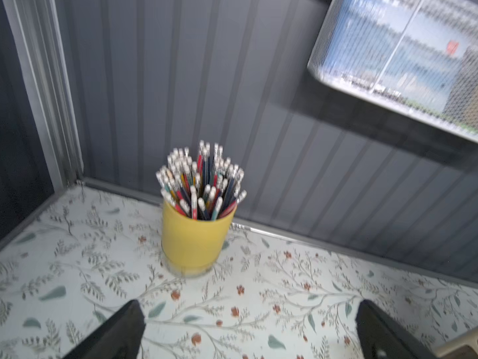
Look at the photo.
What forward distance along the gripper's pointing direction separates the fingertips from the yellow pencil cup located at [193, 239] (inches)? 7.7 in
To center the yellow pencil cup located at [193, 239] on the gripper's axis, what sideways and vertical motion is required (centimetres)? 8.2 cm left, then 12.7 cm down
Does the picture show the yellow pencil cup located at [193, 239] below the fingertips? no
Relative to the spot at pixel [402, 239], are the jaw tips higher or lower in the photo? lower
